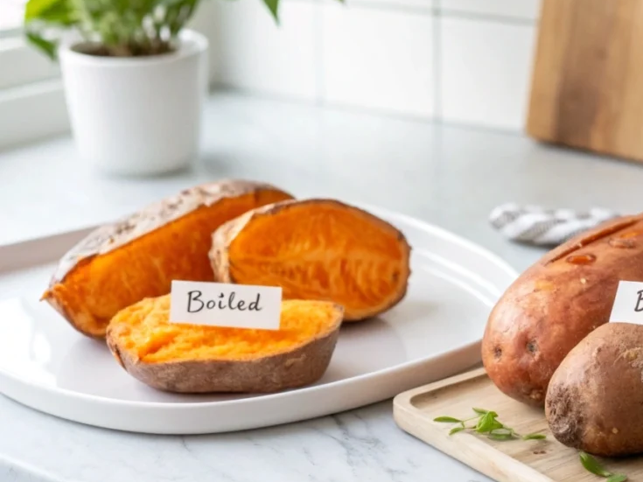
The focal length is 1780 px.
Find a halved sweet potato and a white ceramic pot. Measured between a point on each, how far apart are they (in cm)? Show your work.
Halved sweet potato: at (149, 252), depth ≈ 96.9 cm
White ceramic pot: at (138, 108), depth ≈ 127.4 cm
Offset across the image ≈ 12.1 cm
Depth offset = 127.4 - 96.9 = 30.5 cm
Distance = sqrt(offset across the image^2 + depth offset^2) = sqrt(12.1^2 + 30.5^2) = 32.8 cm
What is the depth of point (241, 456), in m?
0.86
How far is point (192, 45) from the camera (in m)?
1.30
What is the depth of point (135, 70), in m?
1.26
